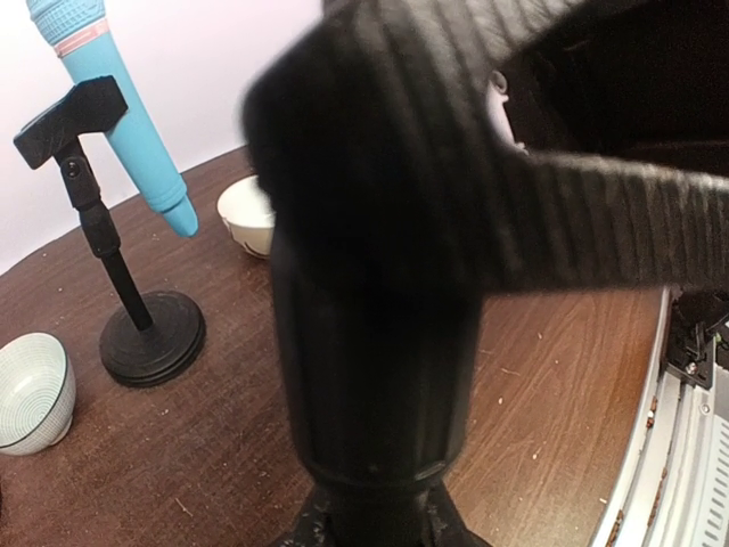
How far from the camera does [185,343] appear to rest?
0.30 metres

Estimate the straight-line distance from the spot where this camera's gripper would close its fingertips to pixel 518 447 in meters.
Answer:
0.21

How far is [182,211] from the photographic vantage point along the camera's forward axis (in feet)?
0.84

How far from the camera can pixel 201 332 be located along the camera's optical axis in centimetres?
31.9

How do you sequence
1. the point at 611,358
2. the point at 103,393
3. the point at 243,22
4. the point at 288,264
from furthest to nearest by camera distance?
the point at 243,22
the point at 611,358
the point at 103,393
the point at 288,264

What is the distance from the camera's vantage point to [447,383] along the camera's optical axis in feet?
0.16

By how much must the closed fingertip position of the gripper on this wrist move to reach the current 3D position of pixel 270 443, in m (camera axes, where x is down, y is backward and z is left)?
(0.064, -0.166, 0.077)

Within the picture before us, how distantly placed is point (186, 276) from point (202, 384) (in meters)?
0.15

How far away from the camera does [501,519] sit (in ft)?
0.72

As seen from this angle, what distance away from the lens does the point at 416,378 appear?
1.81 inches

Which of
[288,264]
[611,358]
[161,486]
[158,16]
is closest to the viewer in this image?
[288,264]

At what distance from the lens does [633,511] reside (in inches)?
8.42

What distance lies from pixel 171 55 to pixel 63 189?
0.27m

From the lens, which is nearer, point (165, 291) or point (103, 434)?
point (103, 434)

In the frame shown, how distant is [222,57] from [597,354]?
703 millimetres

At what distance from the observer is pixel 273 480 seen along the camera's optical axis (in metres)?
0.24

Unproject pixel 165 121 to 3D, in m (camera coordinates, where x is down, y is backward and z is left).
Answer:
(-0.269, -0.530, 0.343)

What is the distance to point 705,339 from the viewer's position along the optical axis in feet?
1.03

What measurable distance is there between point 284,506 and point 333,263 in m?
0.24

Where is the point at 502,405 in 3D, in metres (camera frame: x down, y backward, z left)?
(0.098, -0.290, -0.105)

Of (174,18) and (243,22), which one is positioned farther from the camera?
(243,22)

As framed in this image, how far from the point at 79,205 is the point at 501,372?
1.166 ft

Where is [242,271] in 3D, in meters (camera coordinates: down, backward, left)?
(-0.014, -0.396, 0.142)

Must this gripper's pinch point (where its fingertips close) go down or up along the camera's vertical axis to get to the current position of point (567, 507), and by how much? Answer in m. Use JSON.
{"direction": "down", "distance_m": 0.110}

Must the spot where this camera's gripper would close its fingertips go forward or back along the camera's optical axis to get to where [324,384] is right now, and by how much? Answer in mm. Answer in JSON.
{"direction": "back", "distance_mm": 46}

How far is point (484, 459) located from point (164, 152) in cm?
31.6

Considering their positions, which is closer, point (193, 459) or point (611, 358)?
point (193, 459)
